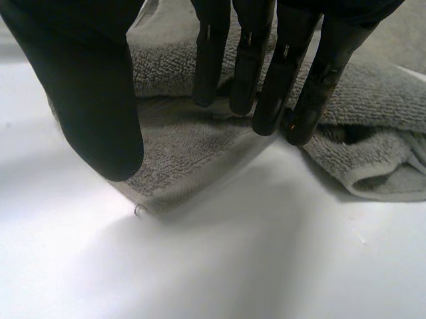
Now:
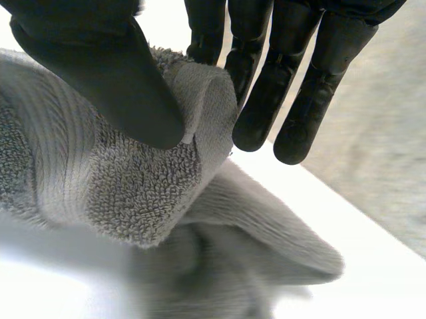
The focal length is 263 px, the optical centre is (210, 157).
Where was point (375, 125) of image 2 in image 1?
out of view
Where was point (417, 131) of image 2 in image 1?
out of view
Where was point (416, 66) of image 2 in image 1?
out of view
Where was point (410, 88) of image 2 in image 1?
out of view
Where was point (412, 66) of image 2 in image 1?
out of view
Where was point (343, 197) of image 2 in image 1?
out of view
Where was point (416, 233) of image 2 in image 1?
out of view
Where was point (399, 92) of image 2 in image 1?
out of view
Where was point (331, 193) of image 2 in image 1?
out of view
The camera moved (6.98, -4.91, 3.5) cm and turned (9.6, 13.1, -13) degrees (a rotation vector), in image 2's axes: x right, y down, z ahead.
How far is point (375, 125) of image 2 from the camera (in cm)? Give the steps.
In image 1: out of view, so can't triangulate
Depth ≈ 59.2 cm
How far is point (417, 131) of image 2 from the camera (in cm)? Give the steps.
In image 1: out of view, so can't triangulate
Depth ≈ 54.4 cm
